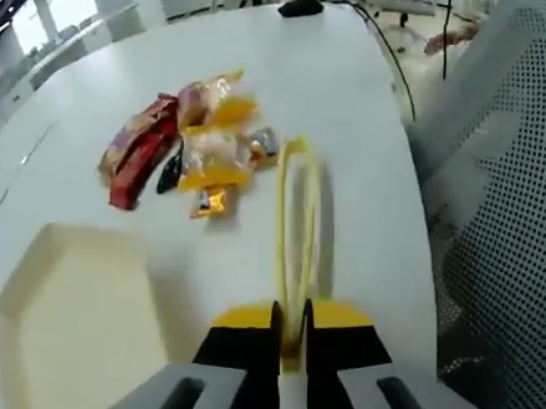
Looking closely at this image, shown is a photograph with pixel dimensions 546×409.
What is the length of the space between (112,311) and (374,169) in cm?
21.3

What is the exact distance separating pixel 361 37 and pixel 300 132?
0.827 ft

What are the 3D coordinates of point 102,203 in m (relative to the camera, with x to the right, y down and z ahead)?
(-0.160, 0.001, 0.210)

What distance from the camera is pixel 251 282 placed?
15.1 cm

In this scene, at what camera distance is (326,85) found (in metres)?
0.257

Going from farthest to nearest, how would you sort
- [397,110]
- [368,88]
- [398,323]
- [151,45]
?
[151,45], [368,88], [397,110], [398,323]

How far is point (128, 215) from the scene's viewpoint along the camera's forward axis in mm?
196

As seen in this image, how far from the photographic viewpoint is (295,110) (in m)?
0.239

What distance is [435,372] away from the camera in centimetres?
10.0

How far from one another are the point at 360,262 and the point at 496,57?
0.555 ft

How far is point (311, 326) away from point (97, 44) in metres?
3.366

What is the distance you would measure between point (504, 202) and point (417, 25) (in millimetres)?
3070

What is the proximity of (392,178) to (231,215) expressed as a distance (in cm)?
11.7

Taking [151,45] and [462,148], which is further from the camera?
[151,45]

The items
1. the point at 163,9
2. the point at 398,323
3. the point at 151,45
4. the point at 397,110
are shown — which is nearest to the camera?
the point at 398,323

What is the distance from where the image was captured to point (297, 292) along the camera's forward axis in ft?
0.465

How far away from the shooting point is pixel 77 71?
579 mm

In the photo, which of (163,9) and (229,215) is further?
(163,9)

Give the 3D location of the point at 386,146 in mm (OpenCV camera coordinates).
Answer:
(91, -47, 195)

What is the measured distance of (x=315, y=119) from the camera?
225 mm

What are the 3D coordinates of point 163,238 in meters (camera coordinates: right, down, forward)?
(-0.079, 0.025, 0.178)

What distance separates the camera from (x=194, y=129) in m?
0.214
